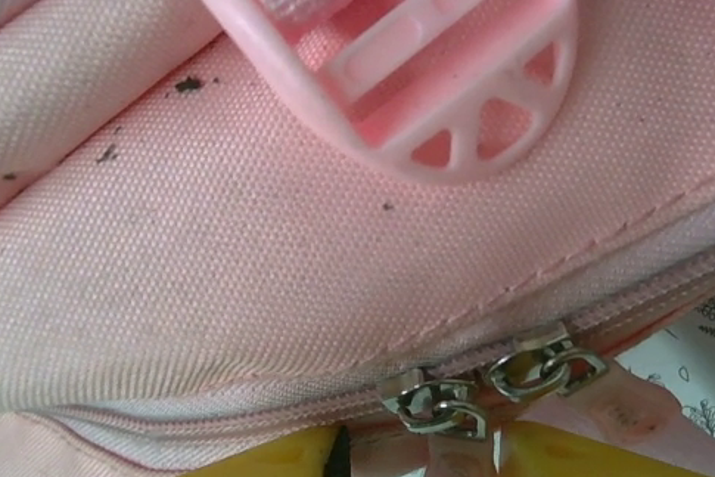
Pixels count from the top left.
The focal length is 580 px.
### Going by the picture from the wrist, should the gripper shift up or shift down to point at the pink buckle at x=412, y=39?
up

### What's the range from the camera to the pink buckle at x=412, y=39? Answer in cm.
6cm

